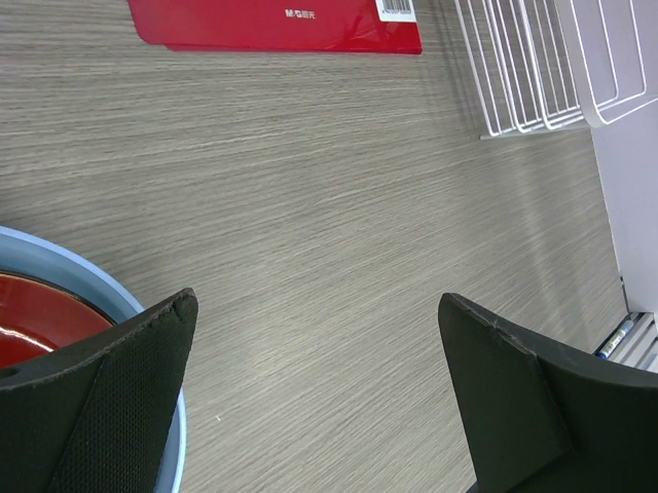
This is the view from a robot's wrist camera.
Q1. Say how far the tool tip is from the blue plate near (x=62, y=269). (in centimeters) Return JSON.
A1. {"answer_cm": 11.4}

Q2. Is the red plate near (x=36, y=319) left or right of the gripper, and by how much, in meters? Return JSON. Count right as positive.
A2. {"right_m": -0.117}

